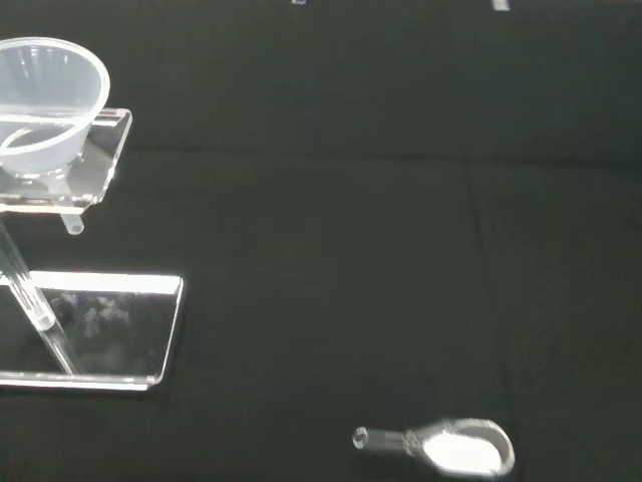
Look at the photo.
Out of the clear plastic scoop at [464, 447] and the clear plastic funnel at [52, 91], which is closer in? The clear plastic funnel.
